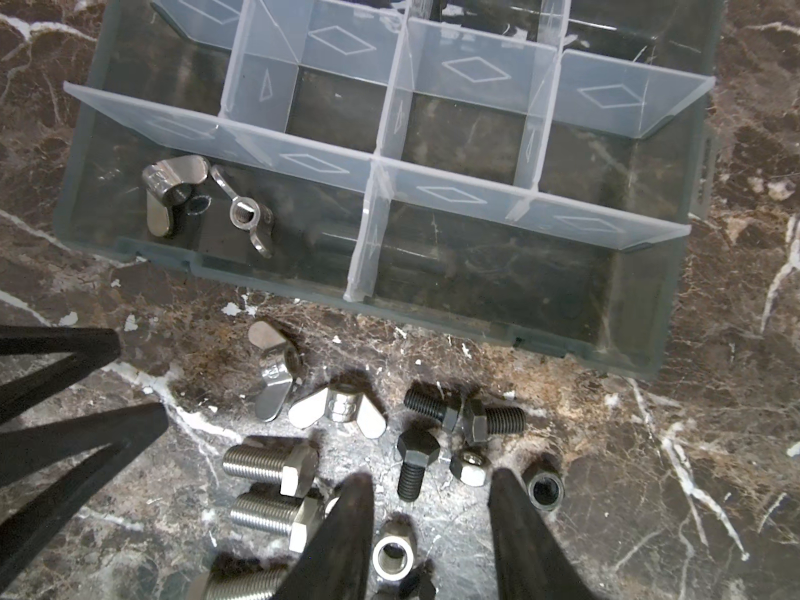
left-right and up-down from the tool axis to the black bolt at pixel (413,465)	1.1 centimeters to the left and 7.5 centimeters down
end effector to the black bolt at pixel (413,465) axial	6.7 centimeters
